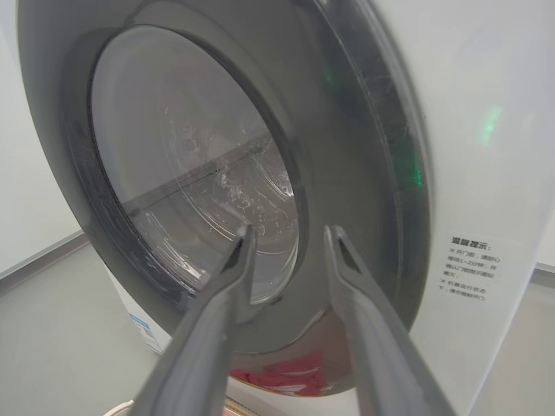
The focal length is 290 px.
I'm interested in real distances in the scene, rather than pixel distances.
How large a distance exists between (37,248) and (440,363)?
3.017ft

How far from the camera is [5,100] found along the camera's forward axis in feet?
1.958

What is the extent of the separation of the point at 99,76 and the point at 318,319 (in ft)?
0.913

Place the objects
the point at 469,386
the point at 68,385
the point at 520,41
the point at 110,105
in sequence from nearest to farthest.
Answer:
the point at 520,41
the point at 469,386
the point at 110,105
the point at 68,385

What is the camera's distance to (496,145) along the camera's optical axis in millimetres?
129

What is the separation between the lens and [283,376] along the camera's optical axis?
27.1cm

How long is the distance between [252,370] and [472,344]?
20.7 centimetres

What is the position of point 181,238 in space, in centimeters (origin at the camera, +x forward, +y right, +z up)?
(36.7, -12.4, -3.9)

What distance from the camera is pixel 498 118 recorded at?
0.411 feet

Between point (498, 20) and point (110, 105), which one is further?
point (110, 105)

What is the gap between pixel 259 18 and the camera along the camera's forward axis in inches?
5.29

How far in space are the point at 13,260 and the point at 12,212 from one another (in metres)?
0.127

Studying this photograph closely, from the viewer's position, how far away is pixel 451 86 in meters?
0.130

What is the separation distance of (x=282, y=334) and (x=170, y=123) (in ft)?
0.756

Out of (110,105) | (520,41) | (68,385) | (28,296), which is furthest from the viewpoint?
(28,296)

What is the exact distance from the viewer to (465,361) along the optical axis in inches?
7.38

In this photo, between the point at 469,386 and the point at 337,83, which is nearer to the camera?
the point at 337,83

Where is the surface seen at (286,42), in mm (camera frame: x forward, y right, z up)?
(135, 4, 79)

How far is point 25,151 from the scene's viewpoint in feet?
2.145

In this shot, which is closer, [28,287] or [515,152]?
[515,152]

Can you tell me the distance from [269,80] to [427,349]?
0.205m

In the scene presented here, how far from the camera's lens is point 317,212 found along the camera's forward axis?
170 millimetres

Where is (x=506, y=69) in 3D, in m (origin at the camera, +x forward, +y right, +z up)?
(0.119, 0.098, 0.059)
